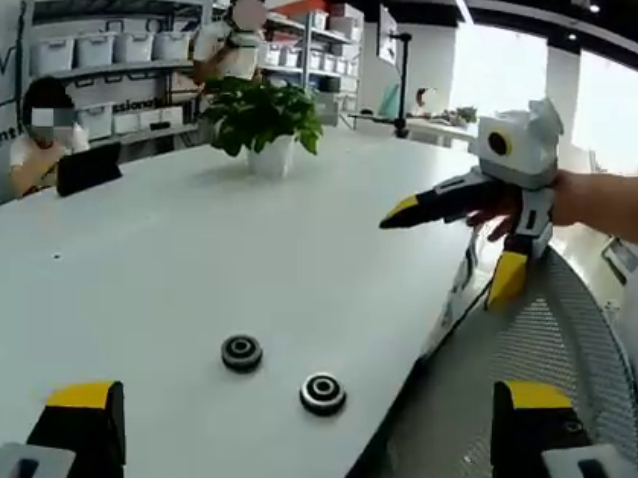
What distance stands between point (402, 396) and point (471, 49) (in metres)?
5.76

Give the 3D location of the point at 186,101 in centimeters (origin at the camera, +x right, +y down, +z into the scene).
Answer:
(-132.1, -137.0, 280.7)

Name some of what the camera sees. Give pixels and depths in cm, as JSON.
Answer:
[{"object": "wheels", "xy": [242, 352], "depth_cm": 31.2}]

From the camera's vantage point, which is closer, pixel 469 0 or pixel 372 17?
pixel 469 0

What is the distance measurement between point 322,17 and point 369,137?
2780 millimetres

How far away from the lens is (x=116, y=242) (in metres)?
0.54

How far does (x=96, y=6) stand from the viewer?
5.018 feet

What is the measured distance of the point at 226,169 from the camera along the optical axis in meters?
1.01

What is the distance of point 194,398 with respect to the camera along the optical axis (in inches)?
10.82

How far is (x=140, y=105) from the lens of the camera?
98.52 inches

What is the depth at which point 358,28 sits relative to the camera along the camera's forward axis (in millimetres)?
4124

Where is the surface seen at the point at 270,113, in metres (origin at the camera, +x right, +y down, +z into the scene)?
(-0.134, -0.345, 0.832)

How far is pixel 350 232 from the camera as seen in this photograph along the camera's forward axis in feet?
2.09

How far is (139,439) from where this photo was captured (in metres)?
0.22

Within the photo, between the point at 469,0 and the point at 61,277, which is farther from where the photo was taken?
the point at 469,0

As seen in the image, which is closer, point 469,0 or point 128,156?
point 128,156

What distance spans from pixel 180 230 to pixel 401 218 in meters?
0.45

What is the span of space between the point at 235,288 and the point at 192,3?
2658 mm
